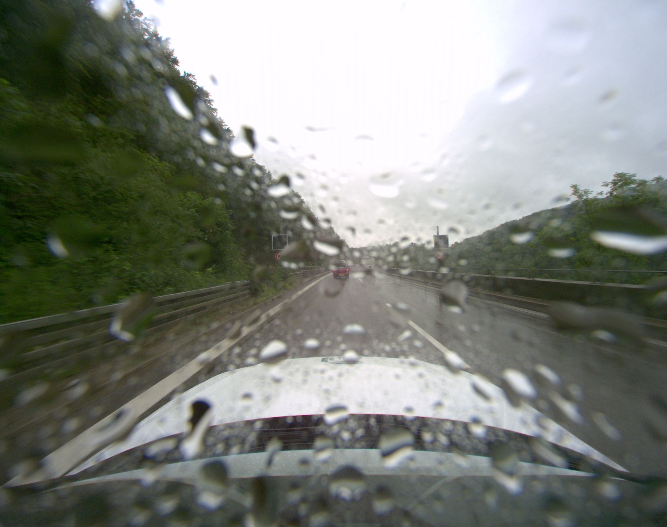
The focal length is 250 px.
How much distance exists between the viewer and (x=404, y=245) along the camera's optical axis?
1996 cm

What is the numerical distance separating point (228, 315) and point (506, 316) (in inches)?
315

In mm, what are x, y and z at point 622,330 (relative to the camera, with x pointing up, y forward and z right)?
(-1473, 5443, 6206)

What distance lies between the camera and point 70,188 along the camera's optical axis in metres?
7.03

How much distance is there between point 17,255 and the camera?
5.34 meters

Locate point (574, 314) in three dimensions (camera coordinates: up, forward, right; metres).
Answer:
(-1.48, 7.14, 6.76)

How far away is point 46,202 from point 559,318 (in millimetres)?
13560

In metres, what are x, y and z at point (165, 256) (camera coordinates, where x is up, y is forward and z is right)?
(0.18, 8.70, -6.03)

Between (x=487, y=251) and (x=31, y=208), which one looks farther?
(x=487, y=251)

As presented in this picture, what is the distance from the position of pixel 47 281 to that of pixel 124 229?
3878mm

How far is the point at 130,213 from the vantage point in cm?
793

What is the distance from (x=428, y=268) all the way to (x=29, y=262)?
64.4 ft

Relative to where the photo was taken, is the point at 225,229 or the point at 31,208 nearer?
the point at 31,208

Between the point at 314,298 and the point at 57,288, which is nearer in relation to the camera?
the point at 57,288

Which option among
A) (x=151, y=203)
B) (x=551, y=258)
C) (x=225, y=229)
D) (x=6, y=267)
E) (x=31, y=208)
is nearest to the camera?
(x=6, y=267)

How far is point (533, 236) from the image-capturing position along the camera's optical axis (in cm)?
1747

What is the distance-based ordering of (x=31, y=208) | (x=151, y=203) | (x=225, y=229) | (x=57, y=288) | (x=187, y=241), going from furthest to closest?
(x=225, y=229), (x=187, y=241), (x=151, y=203), (x=31, y=208), (x=57, y=288)

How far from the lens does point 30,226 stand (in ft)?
18.6

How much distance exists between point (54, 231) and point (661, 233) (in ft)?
77.0

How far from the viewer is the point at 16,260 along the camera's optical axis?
5510 mm

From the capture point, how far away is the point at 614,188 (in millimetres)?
13017

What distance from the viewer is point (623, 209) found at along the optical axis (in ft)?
40.8

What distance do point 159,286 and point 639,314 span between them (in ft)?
42.6
